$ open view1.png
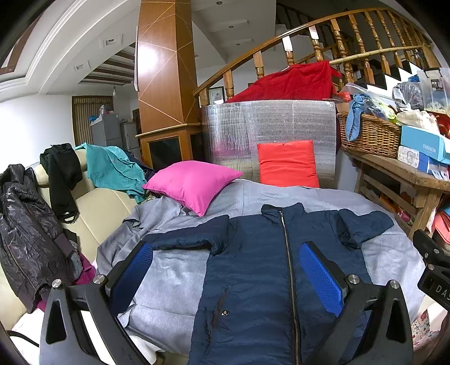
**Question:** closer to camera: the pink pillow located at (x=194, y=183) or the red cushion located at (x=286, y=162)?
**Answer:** The pink pillow is closer.

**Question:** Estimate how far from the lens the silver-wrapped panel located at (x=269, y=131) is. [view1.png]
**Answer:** Depth: 116.0 centimeters.

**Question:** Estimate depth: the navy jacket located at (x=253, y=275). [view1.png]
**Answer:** I'd say 41.3 centimeters.

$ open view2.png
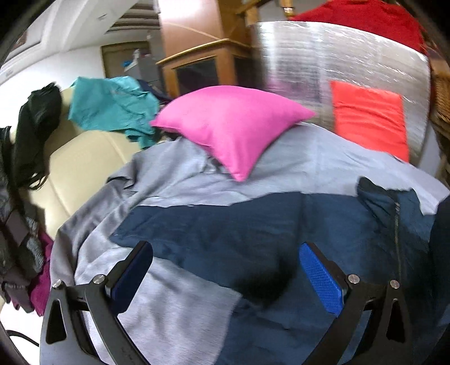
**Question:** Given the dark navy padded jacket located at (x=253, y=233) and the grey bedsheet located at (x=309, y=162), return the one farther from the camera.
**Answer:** My answer is the grey bedsheet.

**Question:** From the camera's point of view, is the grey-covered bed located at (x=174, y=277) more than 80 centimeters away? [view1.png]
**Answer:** No.

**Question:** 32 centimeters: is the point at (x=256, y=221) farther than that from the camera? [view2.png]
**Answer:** No.

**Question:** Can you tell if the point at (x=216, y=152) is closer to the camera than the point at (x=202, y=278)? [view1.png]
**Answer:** No.

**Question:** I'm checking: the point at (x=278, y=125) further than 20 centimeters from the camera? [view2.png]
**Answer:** Yes.

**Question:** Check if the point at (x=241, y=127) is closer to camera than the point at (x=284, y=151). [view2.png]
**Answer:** Yes.

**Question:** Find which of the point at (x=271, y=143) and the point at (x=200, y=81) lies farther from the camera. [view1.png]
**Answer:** That's the point at (x=200, y=81).

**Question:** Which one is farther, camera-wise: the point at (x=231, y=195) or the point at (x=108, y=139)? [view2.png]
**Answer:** It's the point at (x=108, y=139).

